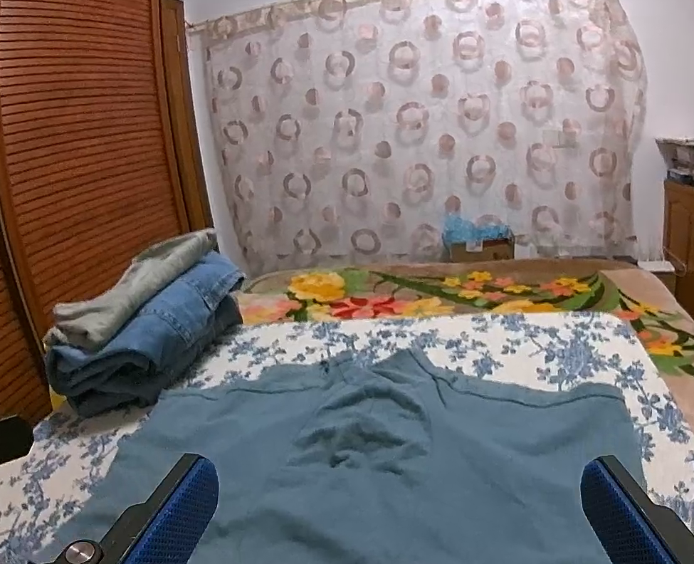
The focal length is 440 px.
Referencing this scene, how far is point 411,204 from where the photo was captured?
2.112m

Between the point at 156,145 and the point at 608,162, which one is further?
the point at 608,162

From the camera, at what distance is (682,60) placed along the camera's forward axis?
1508 mm

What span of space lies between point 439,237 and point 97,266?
151.0 cm

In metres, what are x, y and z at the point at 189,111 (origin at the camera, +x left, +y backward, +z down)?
(0.835, -2.176, -0.911)

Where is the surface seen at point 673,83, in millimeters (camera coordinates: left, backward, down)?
(-1463, -1562, -999)

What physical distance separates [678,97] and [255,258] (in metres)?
2.318

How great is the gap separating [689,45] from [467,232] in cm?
149.7

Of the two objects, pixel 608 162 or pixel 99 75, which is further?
pixel 608 162

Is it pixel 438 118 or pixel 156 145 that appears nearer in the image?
pixel 156 145

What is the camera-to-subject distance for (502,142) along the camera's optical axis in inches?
75.46

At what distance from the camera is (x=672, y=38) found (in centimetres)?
149.6

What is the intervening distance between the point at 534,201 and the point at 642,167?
1.843ft

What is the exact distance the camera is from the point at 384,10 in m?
1.897

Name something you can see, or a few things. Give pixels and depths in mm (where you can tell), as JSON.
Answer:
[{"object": "ring-patterned curtain", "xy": [423, 112]}, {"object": "flowered blanket", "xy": [474, 288], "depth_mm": 1198}, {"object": "wooden wardrobe", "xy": [69, 119], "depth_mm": 970}]

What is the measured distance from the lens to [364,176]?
214.2cm

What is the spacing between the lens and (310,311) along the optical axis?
1.144m

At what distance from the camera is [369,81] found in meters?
2.016
